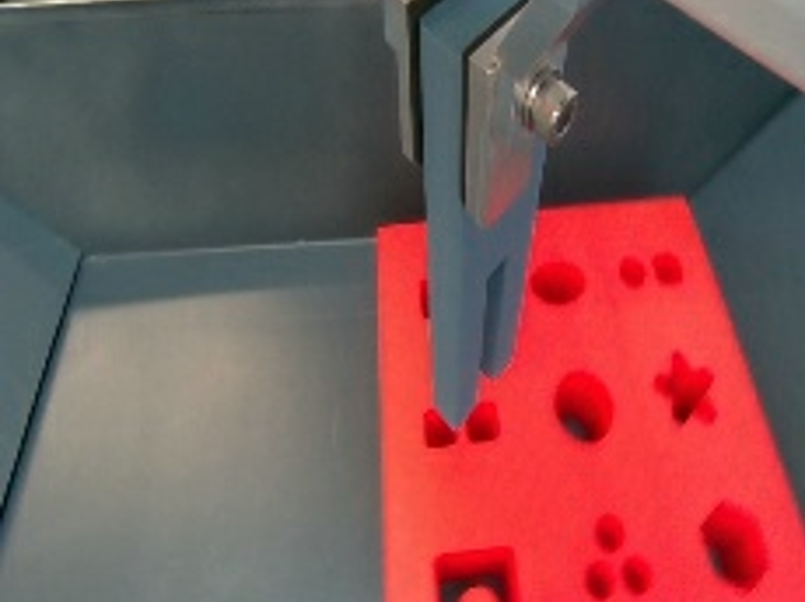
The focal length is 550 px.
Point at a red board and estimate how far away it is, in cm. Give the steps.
Pixel: (614, 512)
Endpoints: (383, 475), (769, 435)
Span in the image = √((769 − 383)² + (475 − 435)²) = 388 px
True span ≈ 22.9 cm
Depth = focal length × true span / span in the image = 550 × 22.9 / 388 = 32.5 cm
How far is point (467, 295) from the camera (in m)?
0.17
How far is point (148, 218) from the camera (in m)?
0.42
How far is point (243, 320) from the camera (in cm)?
41.2
